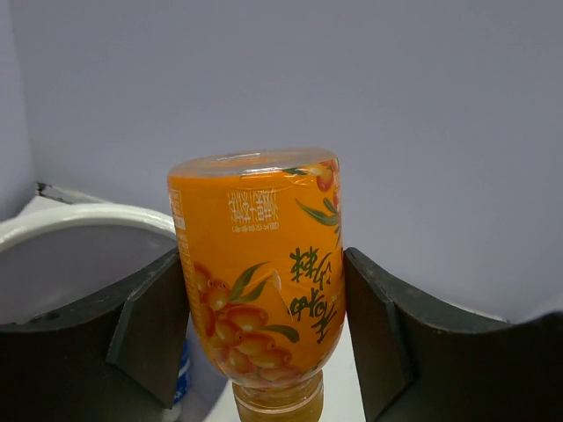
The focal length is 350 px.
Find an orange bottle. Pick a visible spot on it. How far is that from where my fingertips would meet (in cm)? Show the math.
Where the fingertips would meet: at (270, 253), depth ≈ 14.9 cm
Orange bottle: at (257, 214), depth ≈ 10.2 cm
Forward = object depth - fingertip depth = 10.2 - 14.9 = -4.7 cm
Right of the fingertips ≈ -0.2 cm
Down from the fingertips ≈ -1.6 cm
Distance = √(forward² + right² + down²) = √((-4.7)² + (-0.2)² + (-1.6)²) = 5.0 cm
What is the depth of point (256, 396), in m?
0.130
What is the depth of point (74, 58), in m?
0.517
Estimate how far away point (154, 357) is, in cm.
9.8
